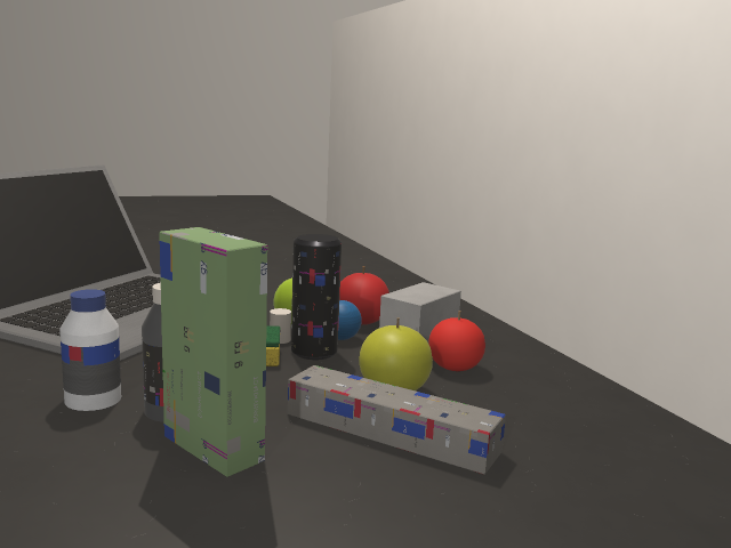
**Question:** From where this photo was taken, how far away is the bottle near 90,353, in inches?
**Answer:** That's 23.7 in.

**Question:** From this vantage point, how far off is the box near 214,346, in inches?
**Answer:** Maybe 19.8 in.

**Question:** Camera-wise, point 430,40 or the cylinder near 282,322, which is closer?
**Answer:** Going with the cylinder near 282,322.

